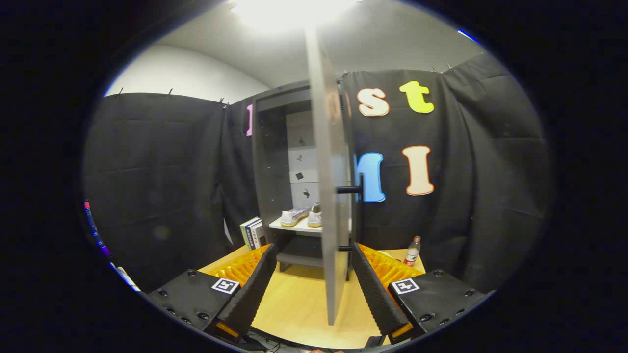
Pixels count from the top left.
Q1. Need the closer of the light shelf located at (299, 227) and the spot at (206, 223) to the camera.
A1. The light shelf located at (299, 227).

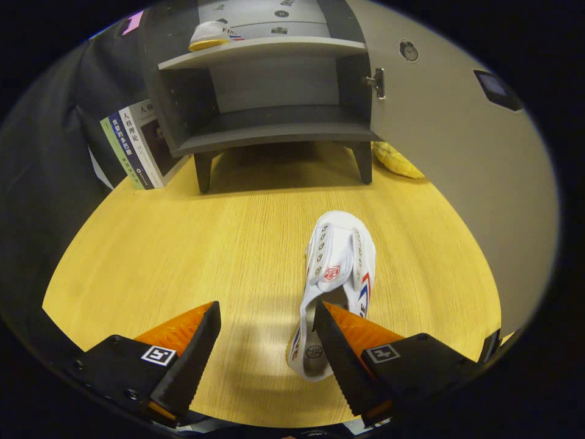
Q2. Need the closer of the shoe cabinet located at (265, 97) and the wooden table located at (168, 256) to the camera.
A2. The wooden table.

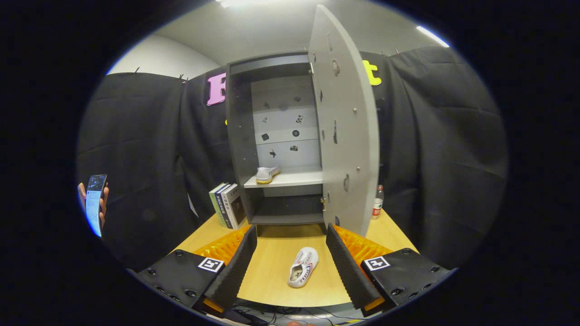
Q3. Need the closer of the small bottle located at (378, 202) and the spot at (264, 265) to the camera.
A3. The spot at (264, 265).

